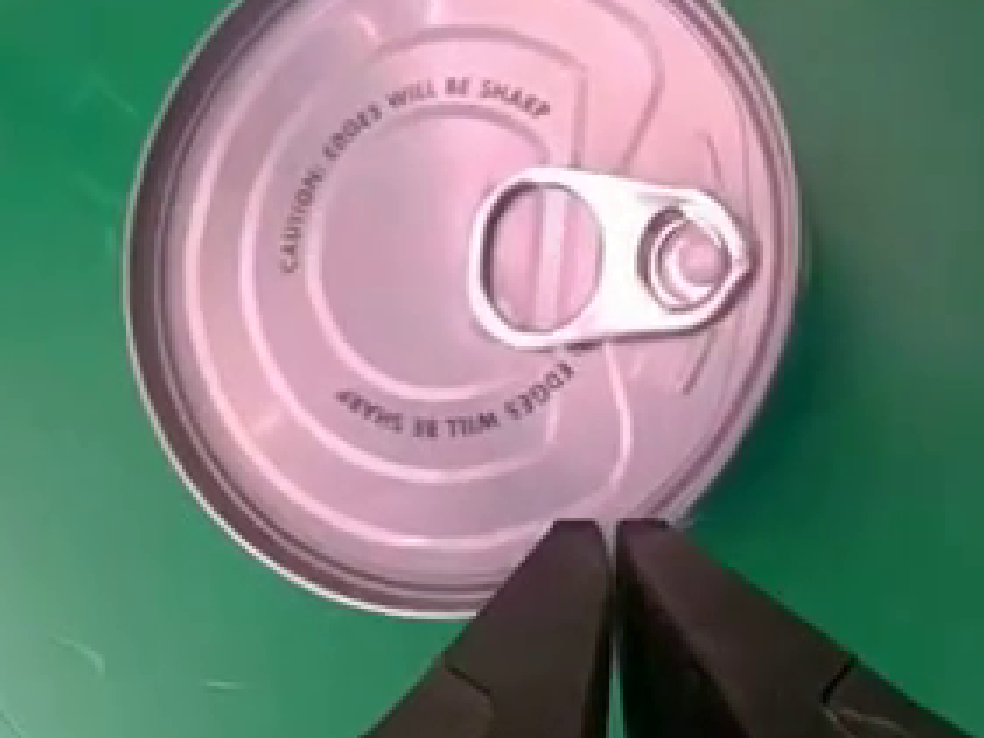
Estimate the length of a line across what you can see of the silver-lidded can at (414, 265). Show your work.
Physical size ≈ 7.6 cm
Edges: (143, 387), (775, 103)
Size in the image = sqrt((775 - 143)^2 + (387 - 103)^2) = 693 px
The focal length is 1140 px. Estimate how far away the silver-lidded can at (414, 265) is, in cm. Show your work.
Distance from the camera = focal length * physical size / size in the image = 1140 * 7.6 / 693 = 12.5 cm
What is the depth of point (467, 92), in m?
0.125
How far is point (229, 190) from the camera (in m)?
0.131
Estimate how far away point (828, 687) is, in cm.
7.0
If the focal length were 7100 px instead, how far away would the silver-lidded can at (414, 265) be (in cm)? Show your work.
Distance from the camera = focal length * physical size / size in the image = 7100 * 7.6 / 693 = 77.9 cm
